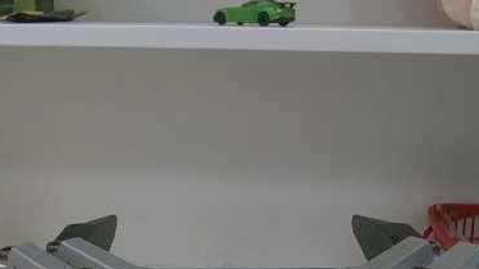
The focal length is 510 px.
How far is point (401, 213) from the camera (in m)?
0.68
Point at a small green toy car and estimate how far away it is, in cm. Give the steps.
Pixel: (256, 12)
Endpoints: (218, 11), (295, 13)
Size in pixels = √((295 − 218)² + (13 − 11)²) = 77 px
Actual size ≈ 7.4 cm
Distance = focal length × actual size ÷ size in pixels = 510 × 7.4 ÷ 77 = 49.0 cm
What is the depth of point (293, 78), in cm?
65.5
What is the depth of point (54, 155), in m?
0.70
